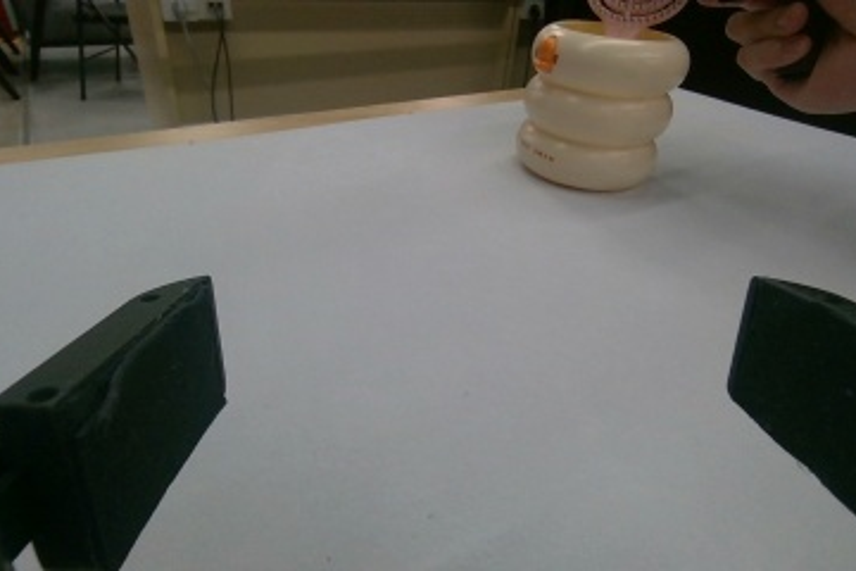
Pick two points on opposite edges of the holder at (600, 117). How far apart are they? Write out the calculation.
Physical size ≈ 9.4 cm
Edge pixels: (527, 92), (668, 117)
Size in pixels = √((668 - 527)² + (117 - 92)²) = 143 px
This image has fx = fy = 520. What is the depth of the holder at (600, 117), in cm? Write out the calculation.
Depth = focal length × physical size / size in pixels = 520 × 9.4 / 143 = 34.2 cm
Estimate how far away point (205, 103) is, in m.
1.447
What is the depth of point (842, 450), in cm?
7.8
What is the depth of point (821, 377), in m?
0.081
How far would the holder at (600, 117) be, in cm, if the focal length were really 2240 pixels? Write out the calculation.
Depth = focal length × physical size / size in pixels = 2240 × 9.4 / 143 = 147.2 cm
